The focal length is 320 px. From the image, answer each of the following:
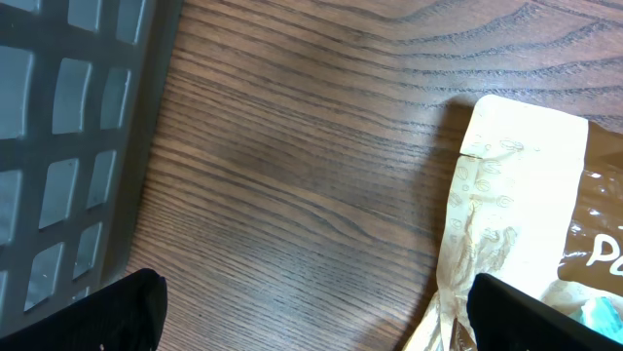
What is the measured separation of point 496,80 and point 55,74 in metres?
0.180

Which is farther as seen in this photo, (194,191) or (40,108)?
(194,191)

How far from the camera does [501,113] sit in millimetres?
141

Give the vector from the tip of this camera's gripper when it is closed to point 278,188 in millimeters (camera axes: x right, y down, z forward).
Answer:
(-19, -27, 86)

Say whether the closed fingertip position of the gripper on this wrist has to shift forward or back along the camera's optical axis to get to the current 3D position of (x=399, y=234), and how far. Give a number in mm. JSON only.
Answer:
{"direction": "forward", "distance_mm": 79}

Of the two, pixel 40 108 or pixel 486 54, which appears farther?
pixel 486 54

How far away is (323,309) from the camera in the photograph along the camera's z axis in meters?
0.189

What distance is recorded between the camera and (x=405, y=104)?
163mm

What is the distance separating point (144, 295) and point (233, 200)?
102 mm

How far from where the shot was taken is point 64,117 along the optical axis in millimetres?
107

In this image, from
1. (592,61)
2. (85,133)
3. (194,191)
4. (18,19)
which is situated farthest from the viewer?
(194,191)

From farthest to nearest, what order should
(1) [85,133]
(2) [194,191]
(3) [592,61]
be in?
(2) [194,191]
(3) [592,61]
(1) [85,133]

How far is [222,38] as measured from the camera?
0.172 metres

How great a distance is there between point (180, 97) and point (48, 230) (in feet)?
0.314

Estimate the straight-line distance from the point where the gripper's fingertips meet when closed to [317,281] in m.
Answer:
0.096

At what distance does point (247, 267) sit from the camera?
0.633 feet

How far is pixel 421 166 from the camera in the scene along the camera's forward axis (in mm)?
166

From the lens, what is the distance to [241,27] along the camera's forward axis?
6.69 inches

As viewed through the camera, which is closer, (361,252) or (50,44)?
(50,44)

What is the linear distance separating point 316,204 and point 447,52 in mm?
103

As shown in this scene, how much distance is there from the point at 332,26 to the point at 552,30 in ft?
0.340

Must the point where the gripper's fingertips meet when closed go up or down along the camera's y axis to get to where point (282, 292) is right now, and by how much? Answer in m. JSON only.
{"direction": "down", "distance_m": 0.036}

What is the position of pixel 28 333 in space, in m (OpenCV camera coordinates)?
(-0.052, 0.029, 0.058)

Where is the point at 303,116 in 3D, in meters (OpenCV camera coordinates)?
(-0.005, -0.033, 0.172)

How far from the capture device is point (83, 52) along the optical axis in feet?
0.349

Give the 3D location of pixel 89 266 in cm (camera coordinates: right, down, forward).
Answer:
(-10.9, 4.4, 15.2)

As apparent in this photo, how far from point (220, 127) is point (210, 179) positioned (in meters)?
0.032
